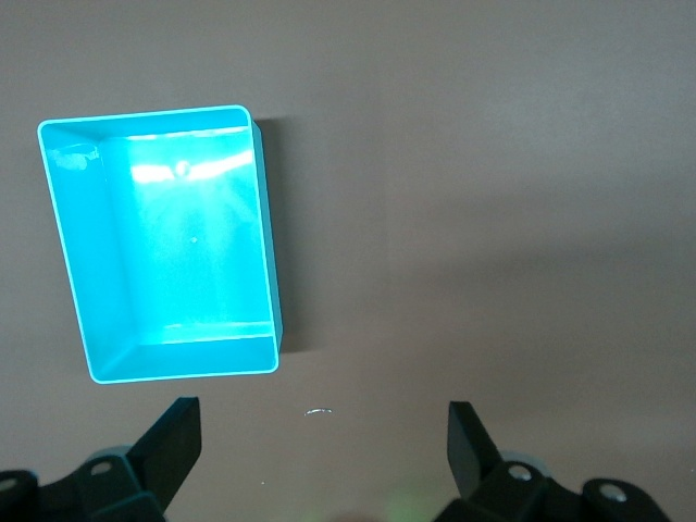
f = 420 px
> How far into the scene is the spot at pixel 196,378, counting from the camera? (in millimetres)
641 mm
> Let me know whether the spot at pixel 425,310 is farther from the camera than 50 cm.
Yes
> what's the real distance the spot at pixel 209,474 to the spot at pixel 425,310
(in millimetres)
437 mm
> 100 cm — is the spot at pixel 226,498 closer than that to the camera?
Yes
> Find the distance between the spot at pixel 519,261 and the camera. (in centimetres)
60.9 cm
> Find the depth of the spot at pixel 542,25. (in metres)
0.545 m
